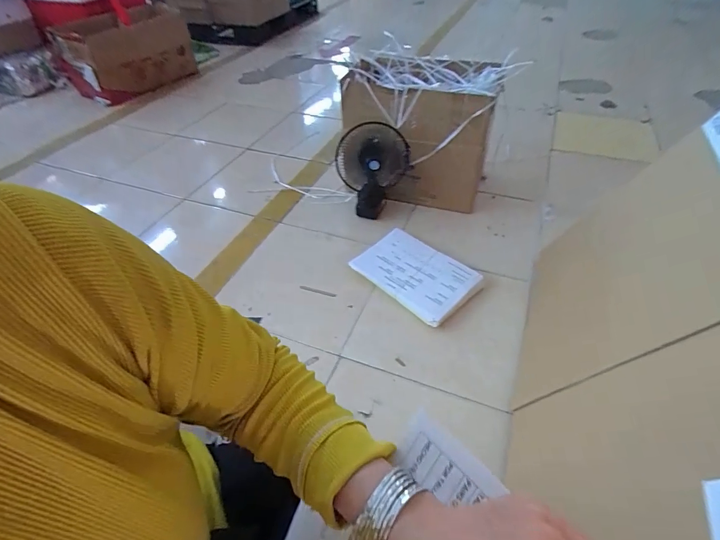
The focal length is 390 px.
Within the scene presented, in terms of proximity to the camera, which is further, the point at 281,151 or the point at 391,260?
the point at 281,151

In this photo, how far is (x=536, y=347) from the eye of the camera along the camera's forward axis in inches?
38.55

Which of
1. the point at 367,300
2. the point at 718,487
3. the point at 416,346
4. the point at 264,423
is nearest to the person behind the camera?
the point at 264,423

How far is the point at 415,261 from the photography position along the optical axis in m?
1.08

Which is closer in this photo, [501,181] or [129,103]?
[501,181]

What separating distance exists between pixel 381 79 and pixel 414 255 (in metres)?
0.62

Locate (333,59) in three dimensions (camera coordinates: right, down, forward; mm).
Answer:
(-170, -1357, 2486)

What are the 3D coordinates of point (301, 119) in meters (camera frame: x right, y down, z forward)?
(-0.291, -0.750, 1.917)

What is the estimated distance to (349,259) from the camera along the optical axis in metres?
1.12

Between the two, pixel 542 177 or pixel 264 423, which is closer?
pixel 264 423

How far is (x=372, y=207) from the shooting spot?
4.257 ft

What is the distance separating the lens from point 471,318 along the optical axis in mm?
975

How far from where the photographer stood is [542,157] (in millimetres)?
1554

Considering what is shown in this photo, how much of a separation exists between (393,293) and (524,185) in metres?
0.77

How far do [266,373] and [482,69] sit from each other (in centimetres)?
122.4

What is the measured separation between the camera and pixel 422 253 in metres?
1.10

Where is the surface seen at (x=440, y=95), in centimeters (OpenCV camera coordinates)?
(22.3, -48.1, 106.1)

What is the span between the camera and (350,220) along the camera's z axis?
1.30 m

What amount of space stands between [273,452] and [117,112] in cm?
264.5

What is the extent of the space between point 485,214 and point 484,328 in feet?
1.48

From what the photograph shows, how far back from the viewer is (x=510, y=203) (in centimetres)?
131.6

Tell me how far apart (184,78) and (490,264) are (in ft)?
7.74

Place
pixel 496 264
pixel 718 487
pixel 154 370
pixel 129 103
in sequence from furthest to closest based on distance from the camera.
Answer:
pixel 129 103 → pixel 496 264 → pixel 718 487 → pixel 154 370
